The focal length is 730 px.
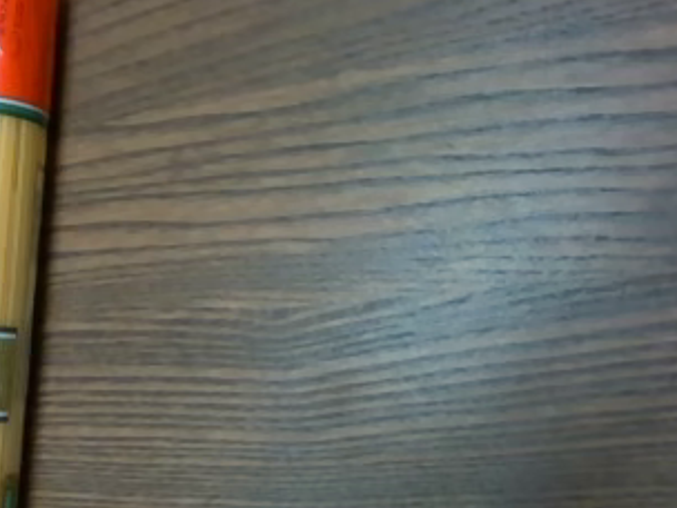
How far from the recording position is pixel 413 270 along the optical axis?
225 mm

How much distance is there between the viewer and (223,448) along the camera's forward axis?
0.760ft

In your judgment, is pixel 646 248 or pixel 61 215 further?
pixel 61 215

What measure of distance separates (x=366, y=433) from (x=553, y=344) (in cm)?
6.0

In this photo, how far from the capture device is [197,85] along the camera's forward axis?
24.6cm

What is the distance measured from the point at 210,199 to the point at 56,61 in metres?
0.083

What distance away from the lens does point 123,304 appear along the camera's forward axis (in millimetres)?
244

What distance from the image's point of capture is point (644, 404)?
0.210 m

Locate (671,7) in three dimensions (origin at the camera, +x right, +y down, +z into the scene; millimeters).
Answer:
(90, -67, 220)

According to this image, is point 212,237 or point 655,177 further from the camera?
point 212,237

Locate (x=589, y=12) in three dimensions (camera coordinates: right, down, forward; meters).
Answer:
(0.070, -0.069, 0.224)

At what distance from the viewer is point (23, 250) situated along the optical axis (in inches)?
9.31

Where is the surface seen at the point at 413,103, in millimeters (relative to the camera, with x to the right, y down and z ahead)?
(22, -46, 231)

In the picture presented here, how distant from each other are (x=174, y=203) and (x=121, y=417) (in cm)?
7.6

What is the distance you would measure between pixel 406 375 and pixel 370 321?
0.063ft

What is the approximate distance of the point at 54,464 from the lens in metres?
0.243

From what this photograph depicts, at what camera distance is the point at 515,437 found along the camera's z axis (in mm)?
215

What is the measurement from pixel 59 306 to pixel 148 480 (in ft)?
0.230

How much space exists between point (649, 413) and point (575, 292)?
37mm

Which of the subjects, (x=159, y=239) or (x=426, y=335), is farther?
(x=159, y=239)

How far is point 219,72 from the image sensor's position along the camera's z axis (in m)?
0.245
